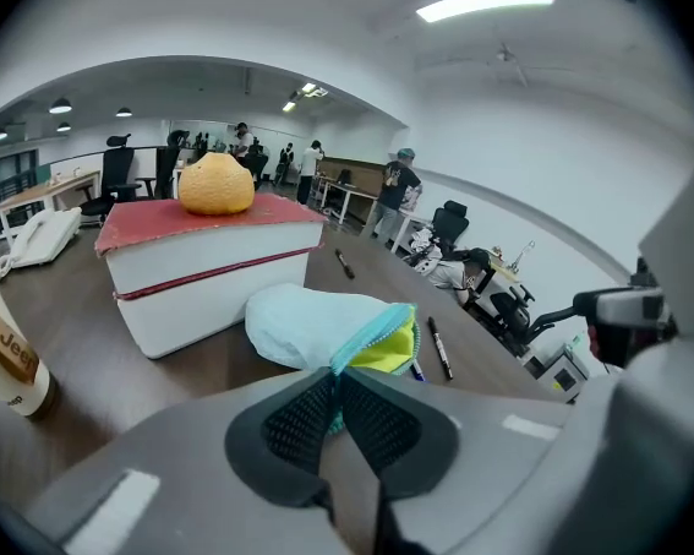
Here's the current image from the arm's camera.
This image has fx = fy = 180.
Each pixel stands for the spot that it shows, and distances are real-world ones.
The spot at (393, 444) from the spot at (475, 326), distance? Approx. 18.1 inches.
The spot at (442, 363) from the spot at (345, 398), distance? Approx. 9.7 inches.
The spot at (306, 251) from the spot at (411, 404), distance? Approx. 9.9 inches.
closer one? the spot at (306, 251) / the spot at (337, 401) The spot at (337, 401).
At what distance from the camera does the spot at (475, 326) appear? Approx. 16.0 inches.
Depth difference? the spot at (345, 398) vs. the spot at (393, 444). Approx. 1.4 inches.
